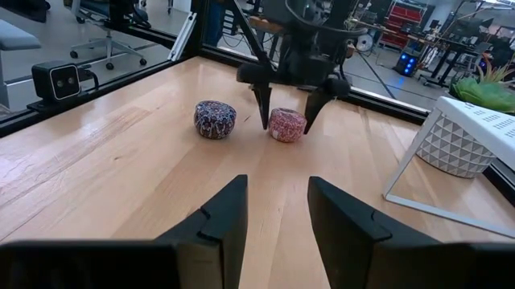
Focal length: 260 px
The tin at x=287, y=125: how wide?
58 mm
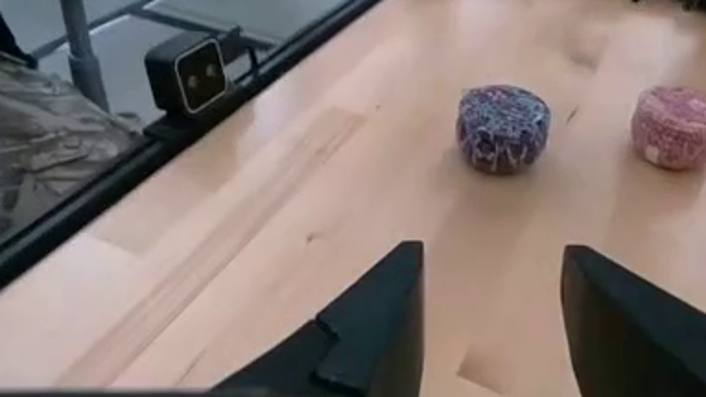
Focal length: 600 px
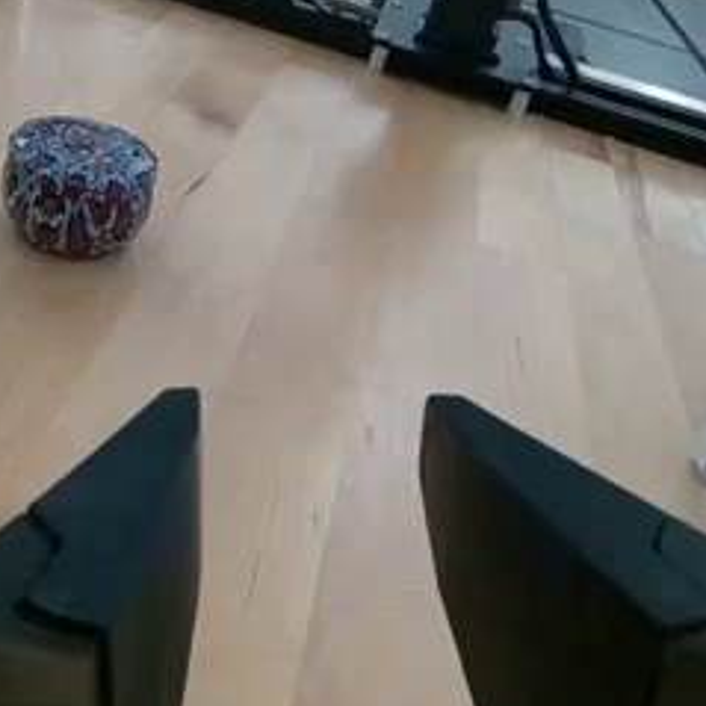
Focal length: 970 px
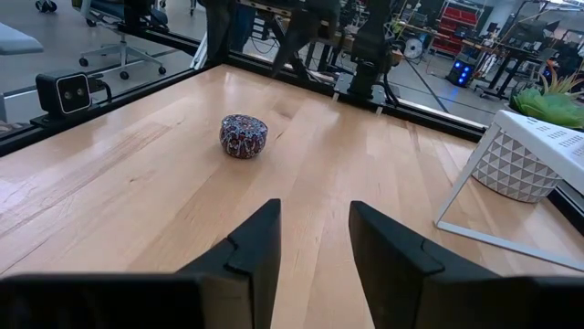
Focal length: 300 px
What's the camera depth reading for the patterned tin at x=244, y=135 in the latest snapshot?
370 mm
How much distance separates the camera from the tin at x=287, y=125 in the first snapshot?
419 mm
